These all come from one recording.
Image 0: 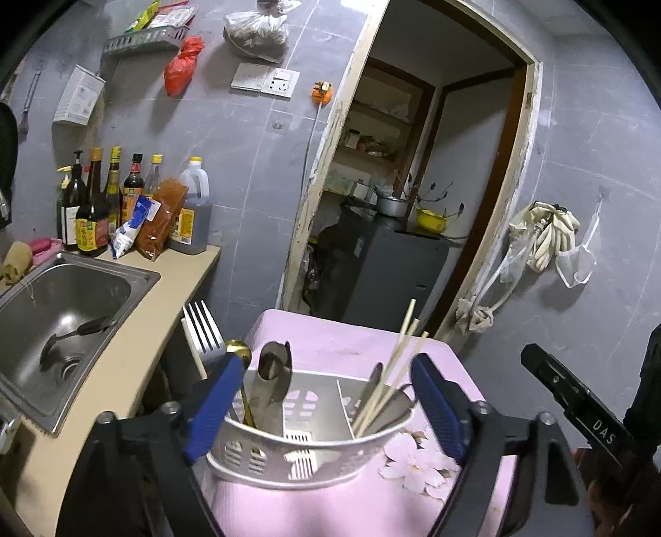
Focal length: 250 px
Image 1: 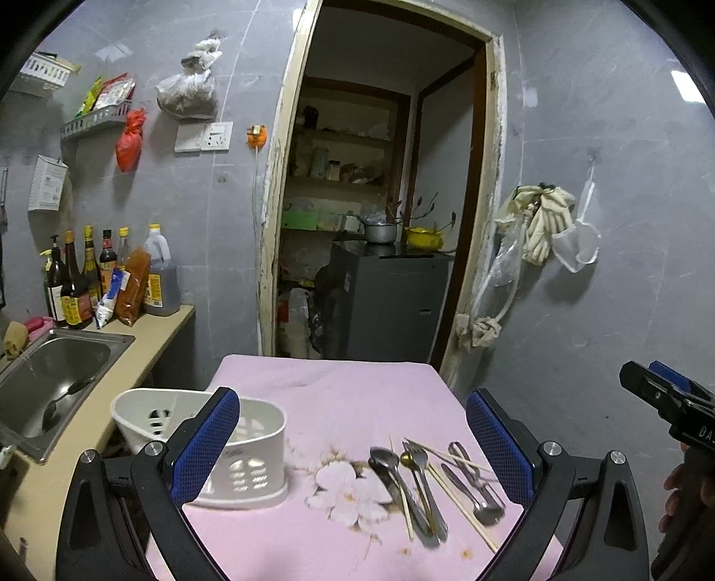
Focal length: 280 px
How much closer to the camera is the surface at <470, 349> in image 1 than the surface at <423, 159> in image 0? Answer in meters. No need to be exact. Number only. 0.8
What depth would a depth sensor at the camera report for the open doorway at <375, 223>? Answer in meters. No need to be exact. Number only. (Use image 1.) 1.5
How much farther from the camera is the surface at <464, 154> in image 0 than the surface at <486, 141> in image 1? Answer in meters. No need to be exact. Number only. 0.5
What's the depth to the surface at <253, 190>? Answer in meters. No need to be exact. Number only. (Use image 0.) 0.6
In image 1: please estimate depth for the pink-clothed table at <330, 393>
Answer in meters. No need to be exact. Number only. 0.5
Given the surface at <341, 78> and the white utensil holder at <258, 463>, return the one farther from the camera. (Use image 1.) surface at <341, 78>
